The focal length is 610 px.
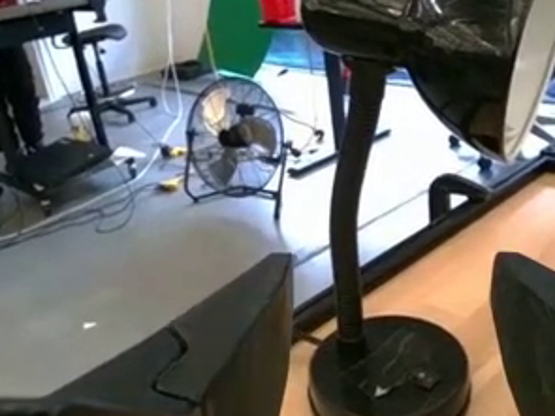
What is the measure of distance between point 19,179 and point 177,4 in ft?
8.215

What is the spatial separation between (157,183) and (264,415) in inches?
127.29

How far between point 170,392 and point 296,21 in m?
2.782

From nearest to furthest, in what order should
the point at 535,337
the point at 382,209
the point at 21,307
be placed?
the point at 535,337
the point at 21,307
the point at 382,209

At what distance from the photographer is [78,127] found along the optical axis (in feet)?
12.055

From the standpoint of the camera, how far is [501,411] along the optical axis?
453mm

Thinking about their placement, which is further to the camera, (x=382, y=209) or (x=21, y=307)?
(x=382, y=209)

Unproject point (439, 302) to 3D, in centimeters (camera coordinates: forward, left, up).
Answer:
(58.4, -15.8, -9.1)

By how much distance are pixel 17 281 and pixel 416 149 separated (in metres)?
1.982

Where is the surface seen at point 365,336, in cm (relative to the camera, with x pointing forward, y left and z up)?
(50.6, -7.4, -10.6)

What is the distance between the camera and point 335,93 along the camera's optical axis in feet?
10.785

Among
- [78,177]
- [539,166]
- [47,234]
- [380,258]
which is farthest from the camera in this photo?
[78,177]

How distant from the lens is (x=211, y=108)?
9.619 feet

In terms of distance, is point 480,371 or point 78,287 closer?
point 480,371

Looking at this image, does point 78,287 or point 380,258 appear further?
point 78,287

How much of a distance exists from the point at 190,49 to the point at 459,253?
4.909 meters

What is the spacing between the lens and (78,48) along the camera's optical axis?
3.473 meters

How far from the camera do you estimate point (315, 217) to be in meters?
2.722

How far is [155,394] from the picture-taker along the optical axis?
0.064 metres

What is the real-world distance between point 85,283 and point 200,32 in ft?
10.925

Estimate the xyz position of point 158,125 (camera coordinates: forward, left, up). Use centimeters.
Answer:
(399.7, 75.6, 53.9)

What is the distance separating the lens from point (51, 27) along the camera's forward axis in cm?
304.7

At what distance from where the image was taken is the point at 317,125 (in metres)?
3.556
